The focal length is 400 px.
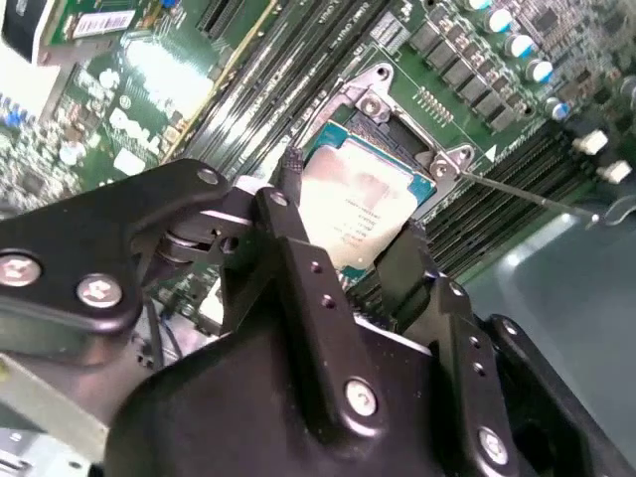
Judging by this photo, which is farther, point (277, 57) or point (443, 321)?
point (277, 57)

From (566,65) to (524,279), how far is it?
0.103m

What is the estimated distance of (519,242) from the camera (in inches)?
8.43

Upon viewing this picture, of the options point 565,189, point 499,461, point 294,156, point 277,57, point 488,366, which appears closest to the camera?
point 499,461

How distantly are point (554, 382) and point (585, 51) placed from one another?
0.472 feet

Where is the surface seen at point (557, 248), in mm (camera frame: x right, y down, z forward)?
(123, 6, 199)

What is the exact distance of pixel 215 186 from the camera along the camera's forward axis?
10.3 centimetres

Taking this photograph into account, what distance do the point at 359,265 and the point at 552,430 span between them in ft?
0.281

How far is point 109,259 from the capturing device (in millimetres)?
67

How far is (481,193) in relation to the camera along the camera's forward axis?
0.199 m

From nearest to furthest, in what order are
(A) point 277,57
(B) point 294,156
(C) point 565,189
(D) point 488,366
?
(D) point 488,366
(B) point 294,156
(A) point 277,57
(C) point 565,189

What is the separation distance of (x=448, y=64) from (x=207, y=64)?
0.105 meters

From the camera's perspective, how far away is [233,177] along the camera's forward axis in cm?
20.0

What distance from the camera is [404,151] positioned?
0.189 m

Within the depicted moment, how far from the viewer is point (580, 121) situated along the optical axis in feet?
0.538

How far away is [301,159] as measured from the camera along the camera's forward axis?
140 millimetres

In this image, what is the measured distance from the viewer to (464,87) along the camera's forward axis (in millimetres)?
168

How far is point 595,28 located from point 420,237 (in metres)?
0.116

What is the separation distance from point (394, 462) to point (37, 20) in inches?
5.30

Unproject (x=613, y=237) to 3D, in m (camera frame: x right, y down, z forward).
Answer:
(0.136, 0.000, 0.178)

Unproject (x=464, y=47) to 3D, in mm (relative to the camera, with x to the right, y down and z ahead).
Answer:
(62, -80, 164)

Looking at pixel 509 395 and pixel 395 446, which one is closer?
pixel 395 446

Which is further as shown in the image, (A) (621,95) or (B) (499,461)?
(A) (621,95)
